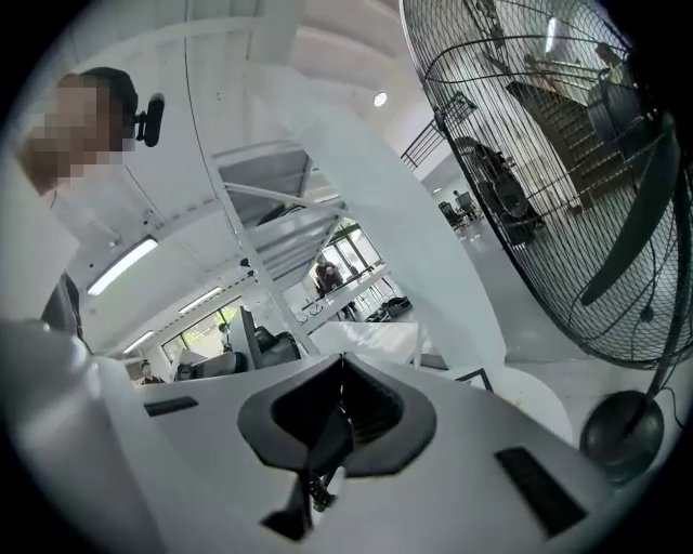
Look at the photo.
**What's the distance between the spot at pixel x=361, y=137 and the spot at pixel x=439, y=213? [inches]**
Approximately 17.7 inches.

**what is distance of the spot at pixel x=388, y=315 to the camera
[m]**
I'd estimate 2.158 metres.

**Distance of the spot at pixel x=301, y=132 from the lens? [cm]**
It's roughly 63.3 centimetres from the lens.

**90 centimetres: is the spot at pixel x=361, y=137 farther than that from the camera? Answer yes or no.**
No.

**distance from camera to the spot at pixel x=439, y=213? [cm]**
Estimated at 59.7 centimetres.

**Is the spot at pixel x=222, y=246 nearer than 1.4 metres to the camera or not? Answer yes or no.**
No.

